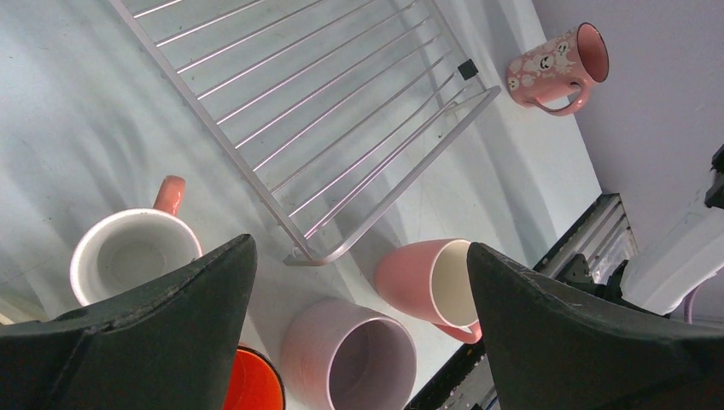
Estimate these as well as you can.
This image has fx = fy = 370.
Input: Which of right or left would make the claim 'the small pink-handled cup @ x=128, y=252 isn't on the gripper's ___' the truth, judging by the camera view?
A. left B. right
Output: B
Input: Always grabbing the rightmost remaining item in view, which of the small pink-handled cup @ x=128, y=252 or the mauve cup @ x=350, y=359 gets picked second?
A. the mauve cup B. the small pink-handled cup
Output: B
